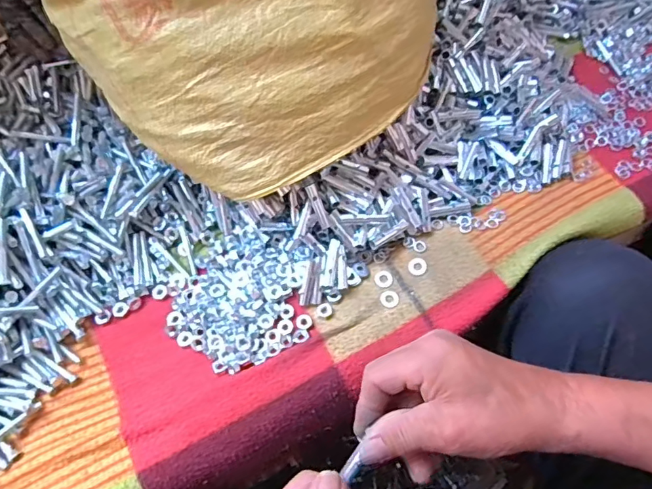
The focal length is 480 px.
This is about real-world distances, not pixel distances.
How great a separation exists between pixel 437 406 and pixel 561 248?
218 millimetres

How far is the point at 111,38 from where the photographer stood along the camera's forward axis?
36.6cm

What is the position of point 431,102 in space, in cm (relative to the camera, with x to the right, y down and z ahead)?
(11.3, -15.3, 51.6)

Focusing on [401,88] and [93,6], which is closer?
[93,6]

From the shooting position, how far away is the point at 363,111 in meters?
0.424

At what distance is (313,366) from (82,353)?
210mm

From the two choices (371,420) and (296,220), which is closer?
(371,420)

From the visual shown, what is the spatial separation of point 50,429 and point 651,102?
2.251ft

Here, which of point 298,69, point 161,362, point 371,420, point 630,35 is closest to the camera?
point 371,420

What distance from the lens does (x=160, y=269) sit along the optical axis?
463 millimetres

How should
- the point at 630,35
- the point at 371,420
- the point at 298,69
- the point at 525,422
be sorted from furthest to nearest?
the point at 630,35, the point at 298,69, the point at 371,420, the point at 525,422

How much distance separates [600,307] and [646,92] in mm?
303

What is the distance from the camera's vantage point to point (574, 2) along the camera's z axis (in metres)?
0.585

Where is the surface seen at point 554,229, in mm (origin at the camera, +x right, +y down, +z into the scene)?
(222, -14, 466)

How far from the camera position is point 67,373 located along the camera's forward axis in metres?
0.422

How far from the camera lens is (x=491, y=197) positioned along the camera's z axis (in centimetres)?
49.5

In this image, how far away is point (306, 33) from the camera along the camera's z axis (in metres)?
0.382

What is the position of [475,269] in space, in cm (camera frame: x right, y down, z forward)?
(14.3, 2.4, 45.9)

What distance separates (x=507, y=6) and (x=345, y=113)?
0.890ft

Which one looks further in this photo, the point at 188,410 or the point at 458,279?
the point at 458,279

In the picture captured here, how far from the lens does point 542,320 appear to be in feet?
1.365

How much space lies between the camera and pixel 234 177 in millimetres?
417

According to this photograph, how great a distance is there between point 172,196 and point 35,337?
172 mm
